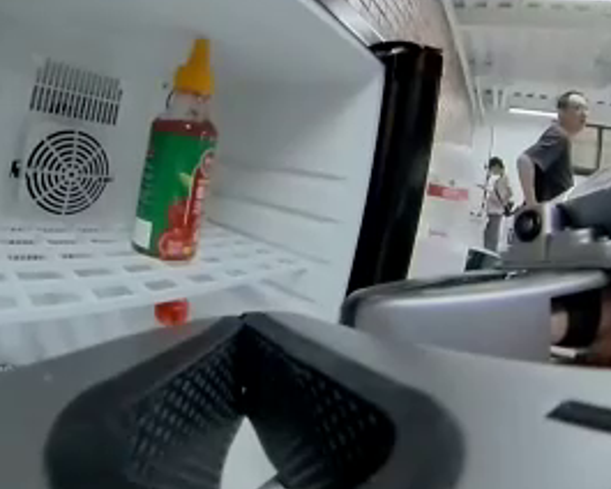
Judging by eye, point <10, 187> is 24.1 cm from the camera.
distance from point <19, 109> to point <10, 187> is roughly 7.3 cm
In the real scene, point <310, 109> and point <91, 8> are separated by 21.4 cm, point to point.
Along the camera's viewing axis, point <187, 261> is 26.3 cm out.
The z-distance from the camera to point <42, 12> is 18.4 cm.
When point <323, 287> and point <91, 8> are compared by camera distance, the farther is point <323, 287>.
